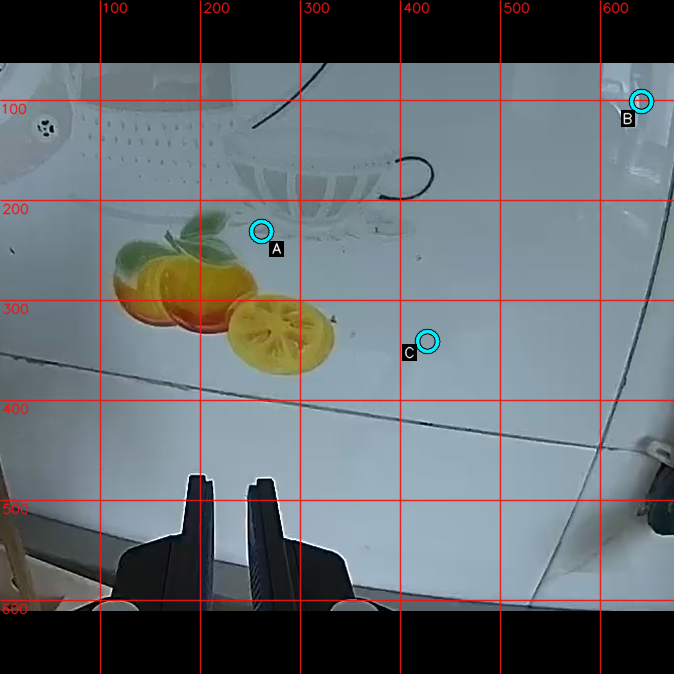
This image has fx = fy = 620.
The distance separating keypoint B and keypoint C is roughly one hundred thirty-three millimetres.
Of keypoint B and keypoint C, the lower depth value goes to keypoint B.
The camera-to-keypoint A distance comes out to two hundred forty-eight millimetres.
